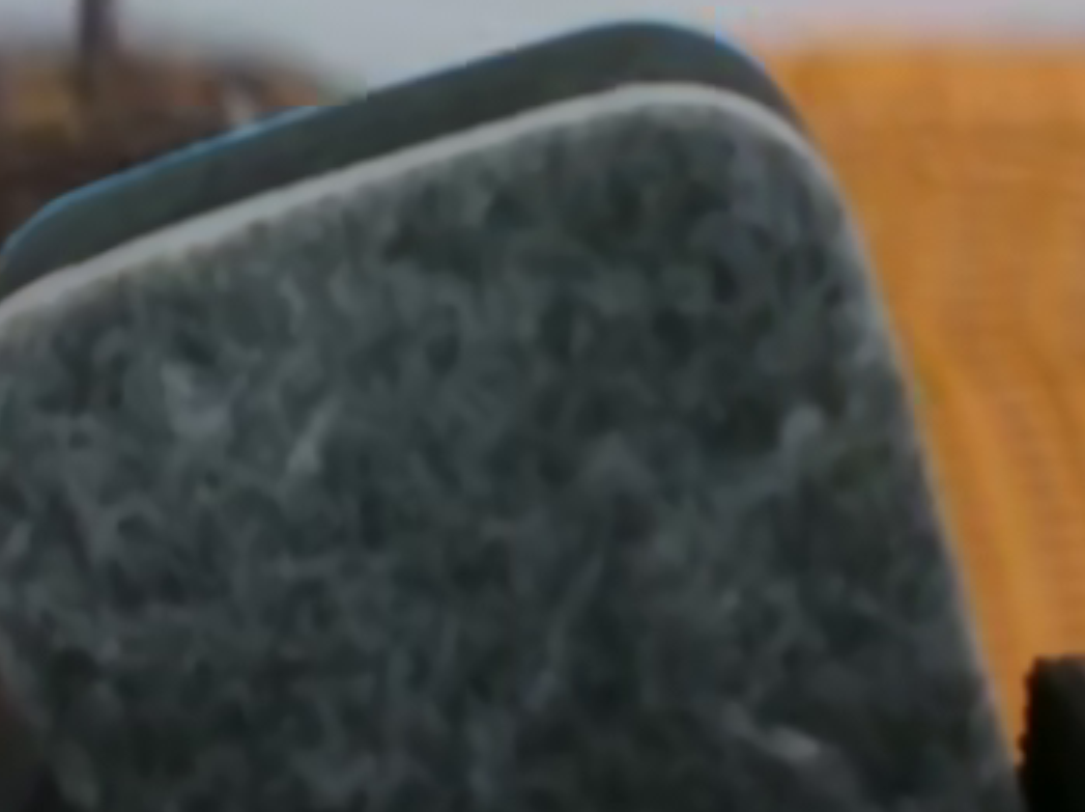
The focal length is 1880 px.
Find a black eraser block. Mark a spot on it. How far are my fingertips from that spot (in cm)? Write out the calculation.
Where the fingertips would meet: at (585, 727), depth ~ 12.4 cm
Black eraser block: at (489, 570), depth ~ 10.0 cm
Forward = object depth - fingertip depth = 10.0 - 12.4 = -2.4 cm
Right of the fingertips ~ -0.6 cm
Down from the fingertips ~ -1.4 cm
Distance = sqrt(forward**2 + right**2 + down**2) = sqrt((-2.4)**2 + (-0.6)**2 + (-1.4)**2) = 2.8 cm
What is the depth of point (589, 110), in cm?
9.6
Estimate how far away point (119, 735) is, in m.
0.100
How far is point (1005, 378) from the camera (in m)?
0.368
